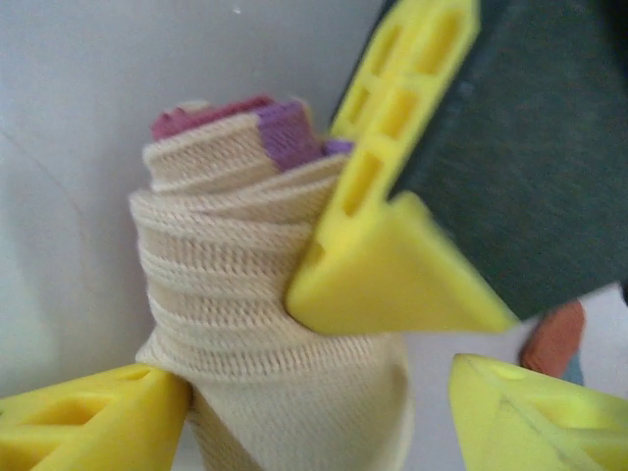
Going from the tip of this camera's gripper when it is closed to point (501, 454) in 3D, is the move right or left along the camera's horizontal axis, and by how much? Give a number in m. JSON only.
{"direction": "right", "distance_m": 0.033}

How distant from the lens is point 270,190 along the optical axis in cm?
7.1

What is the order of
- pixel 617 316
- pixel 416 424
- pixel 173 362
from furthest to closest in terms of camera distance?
pixel 617 316
pixel 416 424
pixel 173 362

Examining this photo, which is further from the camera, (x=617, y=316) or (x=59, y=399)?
(x=617, y=316)

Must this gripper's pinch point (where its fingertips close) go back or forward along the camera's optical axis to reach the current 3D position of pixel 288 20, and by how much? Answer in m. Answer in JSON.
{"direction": "forward", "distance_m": 0.030}

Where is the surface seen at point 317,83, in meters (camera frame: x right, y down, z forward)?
(0.002, -0.052, 0.133)

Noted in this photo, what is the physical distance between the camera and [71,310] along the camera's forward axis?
89 mm

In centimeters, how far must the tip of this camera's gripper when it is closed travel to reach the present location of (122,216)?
6.2

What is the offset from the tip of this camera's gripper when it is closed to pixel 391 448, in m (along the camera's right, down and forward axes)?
(0.018, 0.019, 0.001)

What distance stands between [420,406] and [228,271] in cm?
14.8

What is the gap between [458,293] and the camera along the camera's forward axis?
60 millimetres

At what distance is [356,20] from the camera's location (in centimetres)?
14.4

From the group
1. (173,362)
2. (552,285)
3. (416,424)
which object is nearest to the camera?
(552,285)

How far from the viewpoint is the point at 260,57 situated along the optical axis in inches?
4.64

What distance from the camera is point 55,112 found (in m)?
0.085

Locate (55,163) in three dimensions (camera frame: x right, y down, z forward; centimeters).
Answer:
(-5.8, -1.6, 8.6)

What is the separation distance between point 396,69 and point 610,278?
0.051 meters

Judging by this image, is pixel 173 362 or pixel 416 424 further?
pixel 416 424

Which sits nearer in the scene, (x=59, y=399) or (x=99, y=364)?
(x=59, y=399)

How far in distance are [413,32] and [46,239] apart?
8.7 centimetres

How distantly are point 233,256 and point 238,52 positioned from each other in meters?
0.073

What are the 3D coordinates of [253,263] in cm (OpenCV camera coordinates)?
(-1.1, 0.5, 7.1)

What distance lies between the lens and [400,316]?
0.068 meters

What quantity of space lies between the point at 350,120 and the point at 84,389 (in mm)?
77

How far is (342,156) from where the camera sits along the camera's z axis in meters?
0.075

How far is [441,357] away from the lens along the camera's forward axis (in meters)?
0.189

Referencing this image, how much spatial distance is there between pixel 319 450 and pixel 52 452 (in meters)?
0.052
